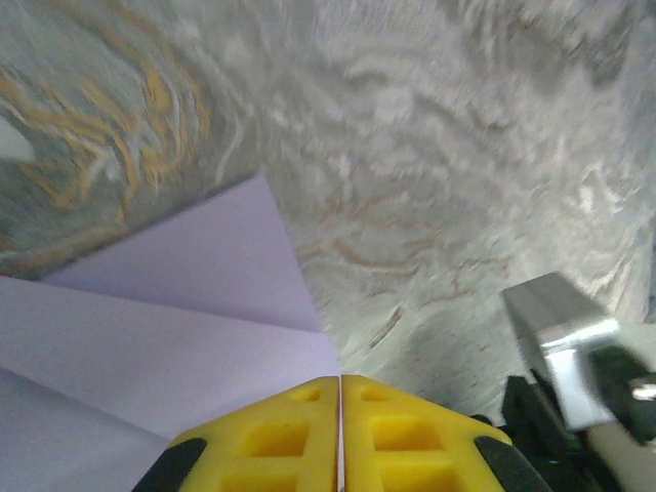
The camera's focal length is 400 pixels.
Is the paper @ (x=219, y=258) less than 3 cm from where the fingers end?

No

